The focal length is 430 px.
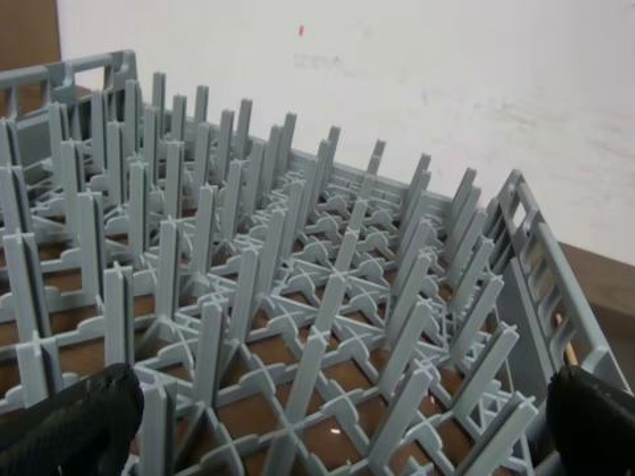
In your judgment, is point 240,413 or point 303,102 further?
point 303,102

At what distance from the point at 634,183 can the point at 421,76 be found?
30.8 centimetres

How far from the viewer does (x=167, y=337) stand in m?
0.29

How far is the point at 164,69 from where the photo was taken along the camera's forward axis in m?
0.62

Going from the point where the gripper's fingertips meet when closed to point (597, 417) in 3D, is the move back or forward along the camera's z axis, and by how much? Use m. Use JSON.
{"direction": "back", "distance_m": 0.021}

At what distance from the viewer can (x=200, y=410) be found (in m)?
0.25

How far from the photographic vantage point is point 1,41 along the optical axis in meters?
0.57

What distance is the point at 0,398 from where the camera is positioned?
0.24 metres

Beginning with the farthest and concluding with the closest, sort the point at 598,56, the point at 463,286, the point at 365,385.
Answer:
the point at 598,56
the point at 463,286
the point at 365,385

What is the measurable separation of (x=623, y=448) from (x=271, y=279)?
0.28m

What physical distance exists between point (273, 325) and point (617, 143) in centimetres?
48.9

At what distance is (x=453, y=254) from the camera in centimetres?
44.0

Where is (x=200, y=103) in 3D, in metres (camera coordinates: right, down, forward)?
(-0.135, -0.155, 0.504)

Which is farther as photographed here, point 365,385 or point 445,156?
point 445,156

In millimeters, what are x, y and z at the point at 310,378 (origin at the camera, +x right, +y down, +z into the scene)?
(-3, 72, 219)

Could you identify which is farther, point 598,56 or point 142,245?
point 598,56

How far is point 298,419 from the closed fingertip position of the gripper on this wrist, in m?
0.16

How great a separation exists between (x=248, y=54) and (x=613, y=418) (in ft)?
1.97

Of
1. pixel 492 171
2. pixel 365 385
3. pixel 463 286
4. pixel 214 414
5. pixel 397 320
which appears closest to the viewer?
pixel 214 414

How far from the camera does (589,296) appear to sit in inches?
18.93

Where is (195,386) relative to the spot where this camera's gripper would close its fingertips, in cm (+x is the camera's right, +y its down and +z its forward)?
(-7.2, 5.0, 14.9)

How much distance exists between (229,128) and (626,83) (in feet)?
1.52

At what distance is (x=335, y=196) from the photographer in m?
0.52

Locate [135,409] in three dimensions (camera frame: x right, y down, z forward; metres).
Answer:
(-0.042, 0.040, 0.102)

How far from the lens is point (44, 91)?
1.369ft

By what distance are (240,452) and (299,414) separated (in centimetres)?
3.8

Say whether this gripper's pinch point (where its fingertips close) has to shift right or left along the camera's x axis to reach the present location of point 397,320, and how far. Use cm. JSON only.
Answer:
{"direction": "right", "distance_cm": 5.7}
